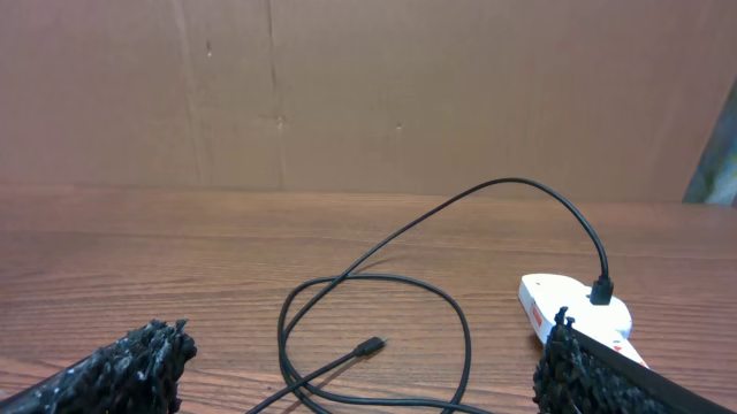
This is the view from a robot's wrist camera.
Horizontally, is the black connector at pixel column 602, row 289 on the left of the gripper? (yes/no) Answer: No
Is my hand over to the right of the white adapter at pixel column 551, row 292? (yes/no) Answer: No
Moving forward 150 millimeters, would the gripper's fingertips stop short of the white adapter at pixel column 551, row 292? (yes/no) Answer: Yes
